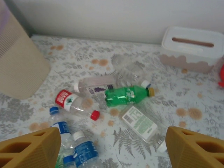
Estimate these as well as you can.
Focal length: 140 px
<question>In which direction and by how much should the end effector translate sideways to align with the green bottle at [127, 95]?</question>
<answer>4.8 centimetres right</answer>
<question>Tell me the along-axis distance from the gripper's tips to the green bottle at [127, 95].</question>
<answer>30.2 centimetres</answer>
